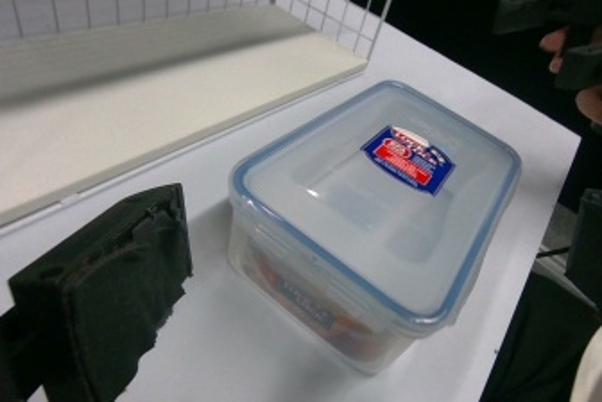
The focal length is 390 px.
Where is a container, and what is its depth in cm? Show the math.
Position in the image: (369, 198)
Edges: (284, 138), (469, 287)
Span in pixels = √((469 - 284)² + (287 - 138)²) = 238 px
Physical span ≈ 12.4 cm
Depth = focal length · physical span / span in pixels = 390 · 12.4 / 238 = 20.3 cm
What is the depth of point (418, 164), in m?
0.24
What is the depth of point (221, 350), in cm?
19.2
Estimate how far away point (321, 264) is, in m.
0.17
